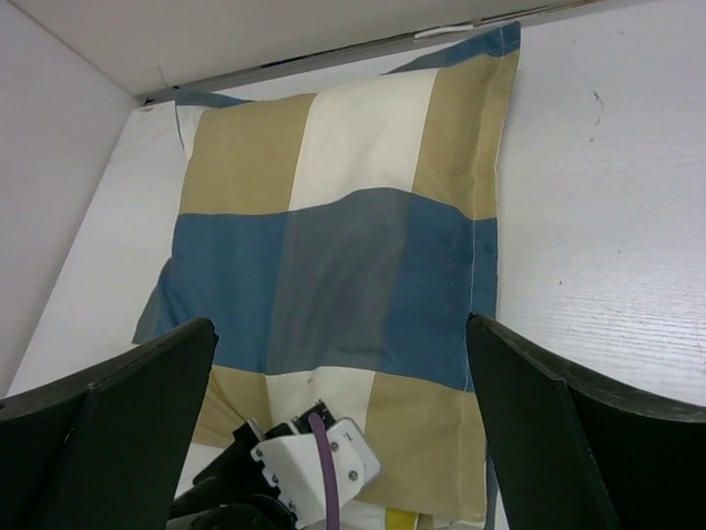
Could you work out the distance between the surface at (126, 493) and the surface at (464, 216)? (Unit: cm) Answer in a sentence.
The surface at (126, 493) and the surface at (464, 216) sit about 37.0 cm from each other.

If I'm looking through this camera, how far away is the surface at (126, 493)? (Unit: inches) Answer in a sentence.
The surface at (126, 493) lies at roughly 3.6 in from the camera.

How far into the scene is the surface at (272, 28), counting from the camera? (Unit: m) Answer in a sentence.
The distance between the lens and the surface at (272, 28) is 0.654 m.

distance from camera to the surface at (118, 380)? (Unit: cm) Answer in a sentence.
The distance between the lens and the surface at (118, 380) is 9.0 cm.

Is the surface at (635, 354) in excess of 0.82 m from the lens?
no

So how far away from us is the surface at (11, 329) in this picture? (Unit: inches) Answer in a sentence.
From the viewpoint of this photo, the surface at (11, 329) is 28.5 in away.

